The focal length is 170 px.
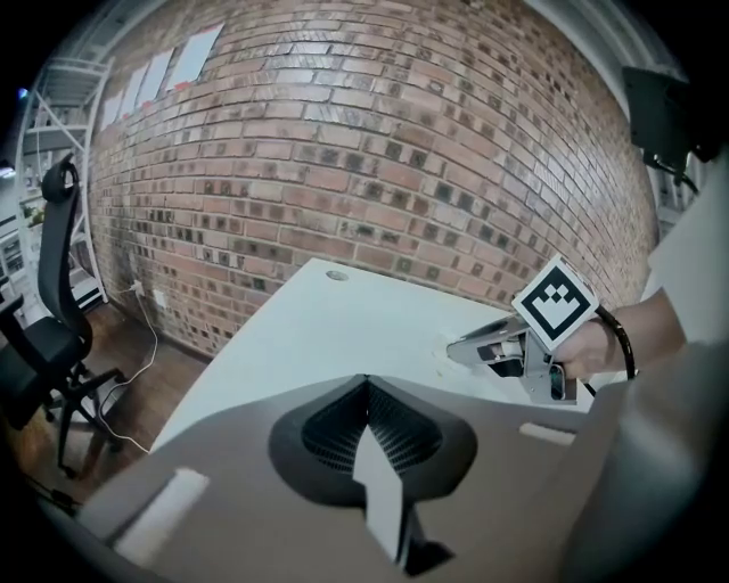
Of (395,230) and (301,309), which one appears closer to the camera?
(301,309)

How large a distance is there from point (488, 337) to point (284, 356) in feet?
0.809

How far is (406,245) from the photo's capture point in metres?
0.489

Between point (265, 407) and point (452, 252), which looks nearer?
point (265, 407)

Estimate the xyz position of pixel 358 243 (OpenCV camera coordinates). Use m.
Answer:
(-0.014, -0.141, 0.489)

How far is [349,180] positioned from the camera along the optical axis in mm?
413

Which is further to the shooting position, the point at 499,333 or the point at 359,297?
the point at 359,297

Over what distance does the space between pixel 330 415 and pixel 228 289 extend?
27.31 inches

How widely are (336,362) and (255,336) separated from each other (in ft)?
0.345

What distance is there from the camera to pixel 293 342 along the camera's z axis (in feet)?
0.657

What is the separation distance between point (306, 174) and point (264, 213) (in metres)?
0.169

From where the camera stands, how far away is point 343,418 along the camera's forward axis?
0.078 m

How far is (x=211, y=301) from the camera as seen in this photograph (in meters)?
0.574

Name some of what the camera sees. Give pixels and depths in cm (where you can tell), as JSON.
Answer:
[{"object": "brick wall", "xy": [375, 158], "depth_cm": 38.7}, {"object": "tissue", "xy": [445, 358], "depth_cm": 24.7}, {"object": "office chair", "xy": [57, 285]}]

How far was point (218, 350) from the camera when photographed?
27.46 inches

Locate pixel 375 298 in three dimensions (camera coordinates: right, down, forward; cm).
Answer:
(2.7, 1.6, 36.7)

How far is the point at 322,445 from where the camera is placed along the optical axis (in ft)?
0.198

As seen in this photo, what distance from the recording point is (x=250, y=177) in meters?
0.396
